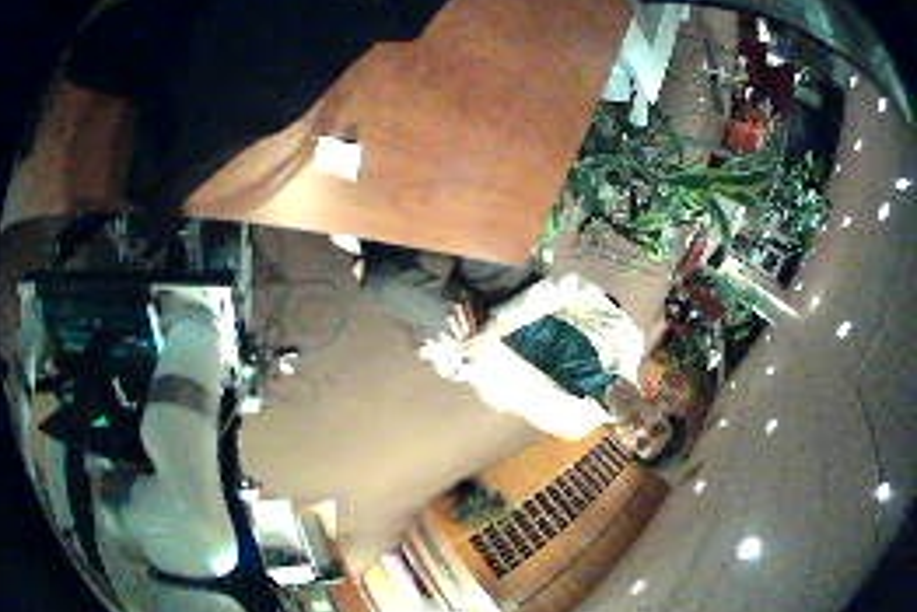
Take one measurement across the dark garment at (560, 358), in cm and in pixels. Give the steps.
True size ~ 15.7 cm
Opposite edges: (549, 373), (579, 334)
Size in the image = sqrt((579 - 549)**2 + (373 - 334)**2) = 49 px
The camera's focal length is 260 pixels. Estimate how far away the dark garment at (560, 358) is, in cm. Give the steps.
Depth = focal length * true size / size in the image = 260 * 15.7 / 49 = 83.3 cm
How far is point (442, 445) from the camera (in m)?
2.55
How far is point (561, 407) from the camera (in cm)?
75.6
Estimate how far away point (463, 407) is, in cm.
231.4
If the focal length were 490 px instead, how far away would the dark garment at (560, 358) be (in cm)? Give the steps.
Depth = focal length * true size / size in the image = 490 * 15.7 / 49 = 157.0 cm
